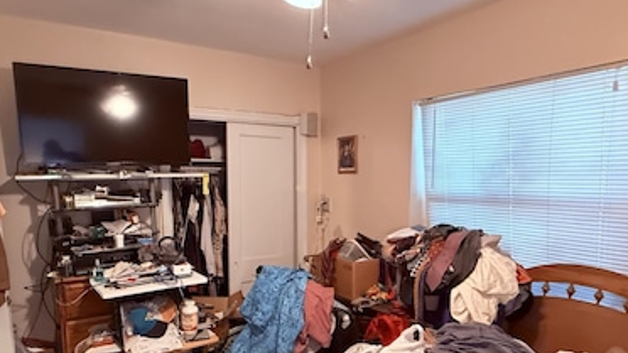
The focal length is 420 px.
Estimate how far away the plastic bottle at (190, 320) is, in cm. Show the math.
Opposite edges: (189, 298), (189, 337)
True size ~ 22.2 cm
Size in pixels = 337 - 298 = 39 px
Depth = focal length * true size / size in pixels = 420 * 22.2 / 39 = 239.1 cm
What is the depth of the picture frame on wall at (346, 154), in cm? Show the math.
Opposite edges: (347, 135), (347, 174)
True size ~ 33.4 cm
Size in pixels = 174 - 135 = 39 px
Depth = focal length * true size / size in pixels = 420 * 33.4 / 39 = 359.7 cm
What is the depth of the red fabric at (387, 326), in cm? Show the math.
Opposite edges: (367, 325), (410, 325)
True size ~ 27.0 cm
Size in pixels = 410 - 367 = 43 px
Depth = focal length * true size / size in pixels = 420 * 27.0 / 43 = 263.7 cm
